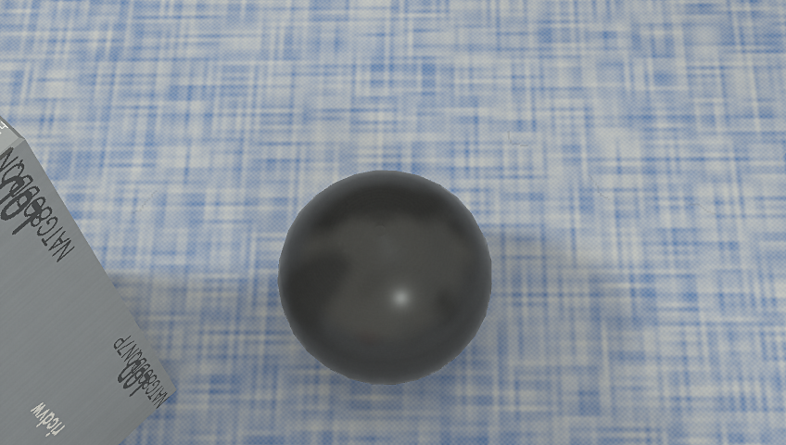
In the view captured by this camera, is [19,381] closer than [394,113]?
Yes

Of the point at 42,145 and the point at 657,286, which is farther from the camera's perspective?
the point at 42,145

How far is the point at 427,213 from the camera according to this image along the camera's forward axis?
0.374 meters

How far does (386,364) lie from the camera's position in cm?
37.6

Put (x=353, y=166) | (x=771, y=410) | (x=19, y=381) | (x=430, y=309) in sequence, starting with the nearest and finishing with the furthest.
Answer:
(x=19, y=381) → (x=430, y=309) → (x=771, y=410) → (x=353, y=166)

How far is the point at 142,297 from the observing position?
0.434 m

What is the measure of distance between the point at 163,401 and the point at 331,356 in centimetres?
7.0

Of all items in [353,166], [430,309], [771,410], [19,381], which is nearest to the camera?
[19,381]

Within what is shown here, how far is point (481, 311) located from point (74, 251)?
129 millimetres

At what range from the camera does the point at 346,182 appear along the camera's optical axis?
0.387 metres

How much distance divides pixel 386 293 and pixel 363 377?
0.034 metres

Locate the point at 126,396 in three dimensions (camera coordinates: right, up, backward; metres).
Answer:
(-0.082, -0.053, -0.391)

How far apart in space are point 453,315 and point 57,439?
12.2 centimetres

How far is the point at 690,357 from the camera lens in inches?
16.43

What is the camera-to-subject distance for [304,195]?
449 millimetres

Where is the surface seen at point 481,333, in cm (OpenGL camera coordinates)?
(2.9, -3.7, -42.4)

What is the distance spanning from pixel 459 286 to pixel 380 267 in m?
0.025

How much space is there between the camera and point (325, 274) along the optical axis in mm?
369

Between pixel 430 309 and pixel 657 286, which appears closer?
pixel 430 309

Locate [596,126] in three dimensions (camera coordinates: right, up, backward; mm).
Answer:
(73, 34, -456)

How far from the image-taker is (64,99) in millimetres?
470

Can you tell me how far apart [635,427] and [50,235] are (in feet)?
0.661

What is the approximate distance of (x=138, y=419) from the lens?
0.410 meters
